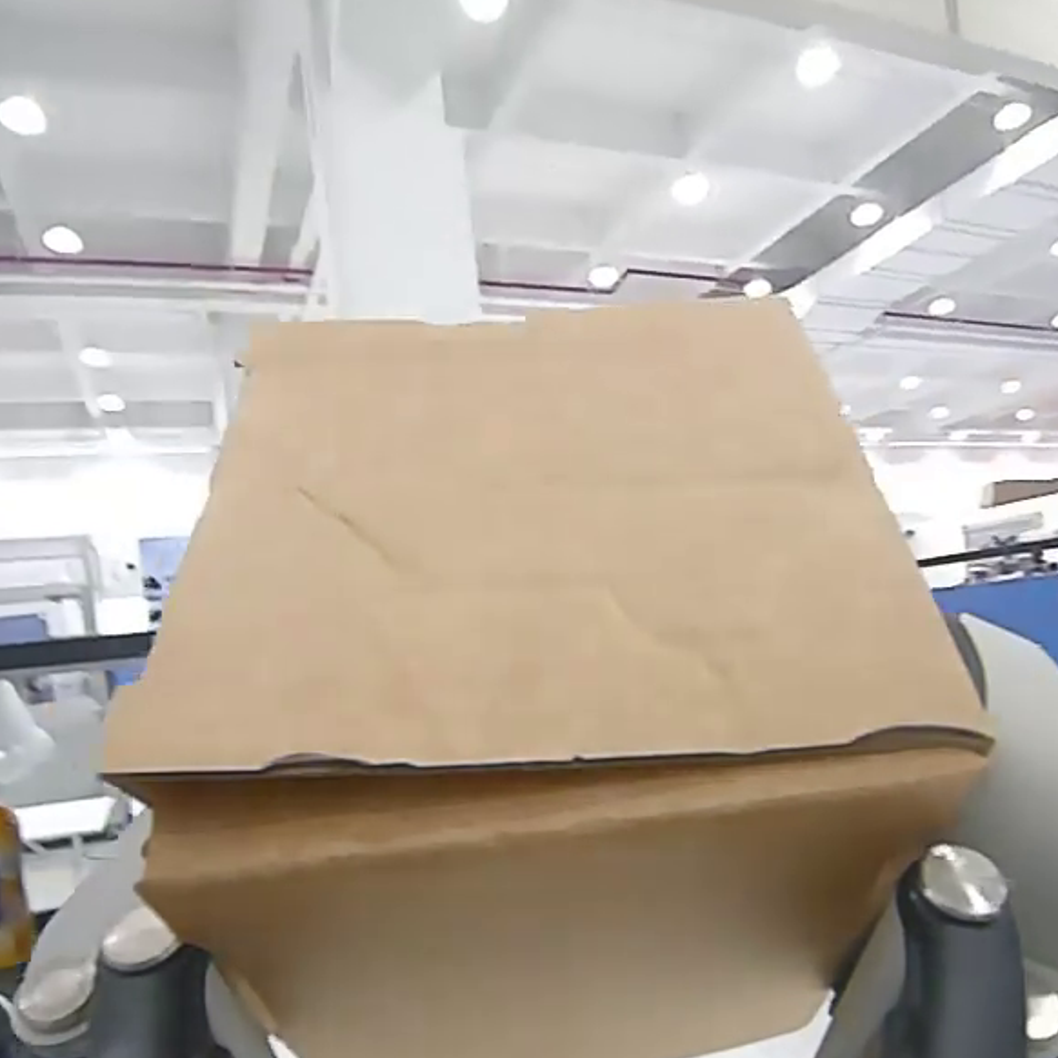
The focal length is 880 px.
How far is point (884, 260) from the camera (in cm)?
592.8
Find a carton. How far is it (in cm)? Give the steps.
Position in the image: (535, 613)
Endpoints: (110, 723), (963, 671)
Size in pixels = √((963 − 110)² + (723 − 671)²) = 855 px
Real size ≈ 8.4 cm
Distance from the camera = focal length × real size ÷ size in pixels = 880 × 8.4 ÷ 855 = 8.6 cm
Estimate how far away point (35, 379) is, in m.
5.275
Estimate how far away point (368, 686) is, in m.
0.087
